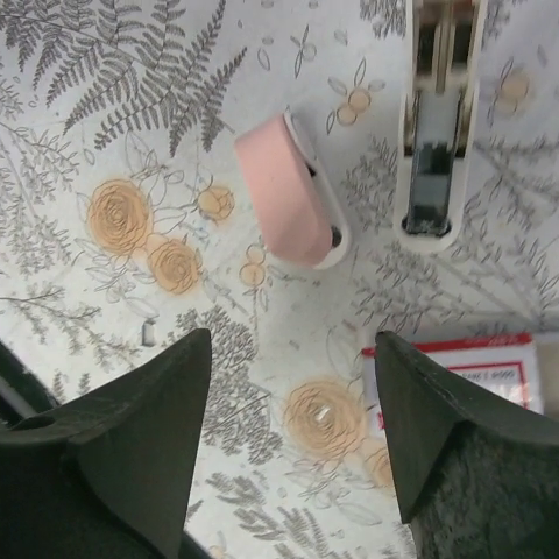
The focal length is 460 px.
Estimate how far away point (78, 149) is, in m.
0.24
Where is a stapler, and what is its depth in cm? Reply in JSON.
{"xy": [446, 28], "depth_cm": 13.5}
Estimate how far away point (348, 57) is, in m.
0.19
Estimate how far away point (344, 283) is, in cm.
20.7
